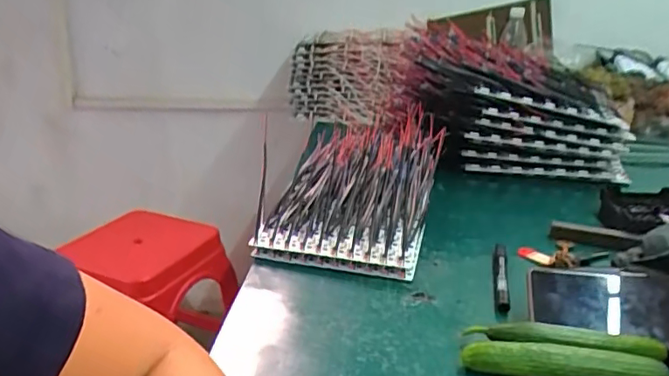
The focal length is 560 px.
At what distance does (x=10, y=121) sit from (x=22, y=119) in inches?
1.39

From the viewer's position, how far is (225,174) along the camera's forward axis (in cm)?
154.8

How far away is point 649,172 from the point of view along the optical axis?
1034 millimetres

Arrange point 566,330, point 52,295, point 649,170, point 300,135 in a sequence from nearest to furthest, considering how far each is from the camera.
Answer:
point 52,295, point 566,330, point 649,170, point 300,135

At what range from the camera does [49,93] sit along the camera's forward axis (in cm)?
149.2

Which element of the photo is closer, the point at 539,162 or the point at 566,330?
the point at 566,330

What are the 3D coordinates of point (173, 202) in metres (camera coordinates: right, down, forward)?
(-0.472, 0.042, 1.634)

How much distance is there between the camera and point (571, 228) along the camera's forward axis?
0.748 m

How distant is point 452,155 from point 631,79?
0.578 meters

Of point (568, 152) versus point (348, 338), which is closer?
point (348, 338)

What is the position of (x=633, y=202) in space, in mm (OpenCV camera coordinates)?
(431, 21, 804)

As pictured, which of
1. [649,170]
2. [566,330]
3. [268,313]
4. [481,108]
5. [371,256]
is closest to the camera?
[566,330]

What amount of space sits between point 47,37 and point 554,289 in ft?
4.483

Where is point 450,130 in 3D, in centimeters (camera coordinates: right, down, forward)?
(19.1, -9.4, 91.9)

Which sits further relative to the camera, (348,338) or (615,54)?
(615,54)

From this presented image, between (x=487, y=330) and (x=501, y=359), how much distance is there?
0.041 metres

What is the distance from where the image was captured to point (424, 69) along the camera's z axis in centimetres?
90.2

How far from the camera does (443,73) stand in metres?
0.923

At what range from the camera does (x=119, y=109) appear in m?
1.594

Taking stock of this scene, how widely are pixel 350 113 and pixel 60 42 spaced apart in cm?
79.2

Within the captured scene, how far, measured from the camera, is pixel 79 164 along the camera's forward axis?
5.347 feet

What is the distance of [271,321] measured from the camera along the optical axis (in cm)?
56.5

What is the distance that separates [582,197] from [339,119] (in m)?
0.511
